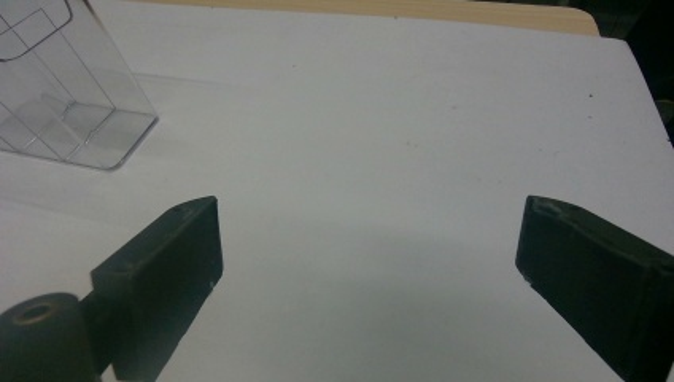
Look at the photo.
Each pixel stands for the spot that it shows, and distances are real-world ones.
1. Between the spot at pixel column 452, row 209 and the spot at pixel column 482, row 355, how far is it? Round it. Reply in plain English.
The straight-line distance between the spot at pixel column 482, row 355 and the spot at pixel column 452, row 209 is 3 inches.
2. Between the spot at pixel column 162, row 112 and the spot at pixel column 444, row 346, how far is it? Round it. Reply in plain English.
The straight-line distance between the spot at pixel column 444, row 346 and the spot at pixel column 162, row 112 is 10 inches.
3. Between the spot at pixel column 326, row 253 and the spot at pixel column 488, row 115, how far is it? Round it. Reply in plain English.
The straight-line distance between the spot at pixel column 488, row 115 and the spot at pixel column 326, row 253 is 6 inches.
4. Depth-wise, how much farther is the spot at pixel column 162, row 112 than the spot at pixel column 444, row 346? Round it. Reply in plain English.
The extra depth of the spot at pixel column 162, row 112 over the spot at pixel column 444, row 346 is 4 inches.
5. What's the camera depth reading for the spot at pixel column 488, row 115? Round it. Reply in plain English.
The distance from the camera to the spot at pixel column 488, row 115 comes out to 10 inches.
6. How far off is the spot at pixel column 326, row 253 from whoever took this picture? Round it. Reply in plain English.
From where the picture was taken, the spot at pixel column 326, row 253 is about 8 inches away.
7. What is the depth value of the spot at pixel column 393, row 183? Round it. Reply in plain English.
The spot at pixel column 393, row 183 appears at a camera distance of 9 inches.
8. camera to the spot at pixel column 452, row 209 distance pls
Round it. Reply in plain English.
Relative to the camera, the spot at pixel column 452, row 209 sits at a depth of 8 inches.
